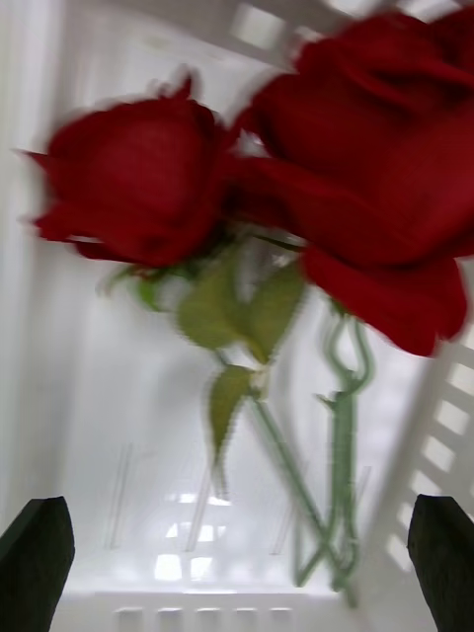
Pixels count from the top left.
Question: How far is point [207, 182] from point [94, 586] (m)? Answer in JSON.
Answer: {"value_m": 0.250}

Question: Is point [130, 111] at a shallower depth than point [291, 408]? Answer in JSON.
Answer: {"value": true}

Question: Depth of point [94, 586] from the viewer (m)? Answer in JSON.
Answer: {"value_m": 0.239}

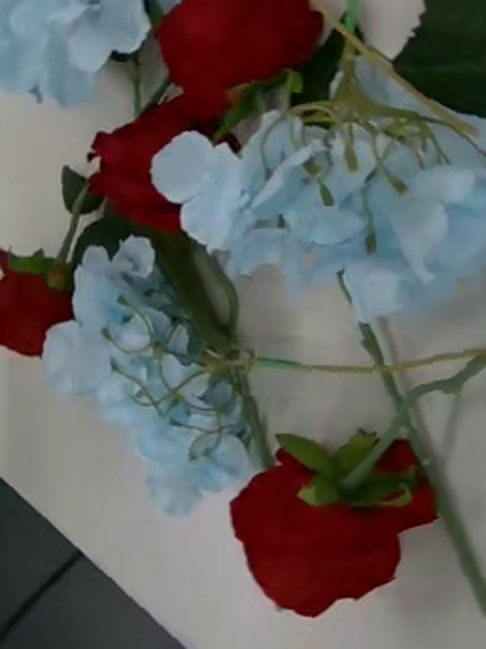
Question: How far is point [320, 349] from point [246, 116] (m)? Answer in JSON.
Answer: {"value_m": 0.134}

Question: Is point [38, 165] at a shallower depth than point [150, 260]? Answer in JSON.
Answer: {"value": false}

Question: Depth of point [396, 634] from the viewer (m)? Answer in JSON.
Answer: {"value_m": 0.421}

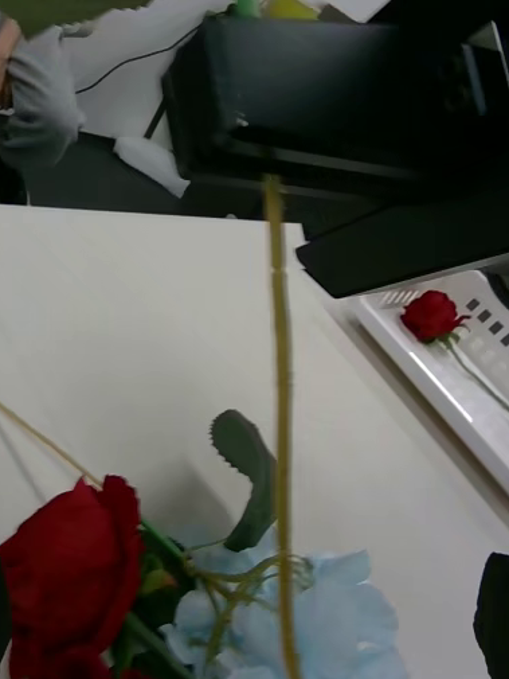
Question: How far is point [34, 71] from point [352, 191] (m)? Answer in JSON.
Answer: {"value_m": 1.332}

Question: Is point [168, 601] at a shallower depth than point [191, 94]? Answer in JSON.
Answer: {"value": false}

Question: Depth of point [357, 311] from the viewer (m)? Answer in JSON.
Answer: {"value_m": 0.685}

